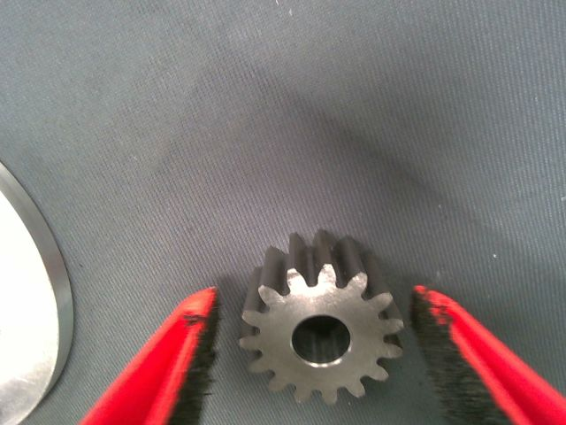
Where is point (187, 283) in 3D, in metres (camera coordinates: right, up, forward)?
(-0.032, -0.024, 0.107)

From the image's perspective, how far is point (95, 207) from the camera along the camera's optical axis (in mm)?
100

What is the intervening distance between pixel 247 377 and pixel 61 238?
7.6 centimetres

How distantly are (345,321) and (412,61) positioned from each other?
0.067 metres

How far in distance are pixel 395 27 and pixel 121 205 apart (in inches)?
3.50

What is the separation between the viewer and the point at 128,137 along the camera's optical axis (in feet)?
0.306

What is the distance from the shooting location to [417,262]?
102mm

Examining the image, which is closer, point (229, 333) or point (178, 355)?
point (178, 355)

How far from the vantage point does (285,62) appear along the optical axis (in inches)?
3.42

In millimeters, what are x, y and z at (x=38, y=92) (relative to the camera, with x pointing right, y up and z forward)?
(-67, 31, 90)

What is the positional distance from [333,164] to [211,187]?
0.035m

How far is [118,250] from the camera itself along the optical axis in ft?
0.340

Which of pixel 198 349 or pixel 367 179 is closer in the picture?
pixel 198 349

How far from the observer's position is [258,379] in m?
0.118

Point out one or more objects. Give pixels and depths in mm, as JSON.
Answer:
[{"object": "smaller gear", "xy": [321, 329], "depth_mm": 97}]

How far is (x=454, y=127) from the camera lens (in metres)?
0.090

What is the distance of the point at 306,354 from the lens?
0.088m

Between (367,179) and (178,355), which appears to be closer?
(178,355)
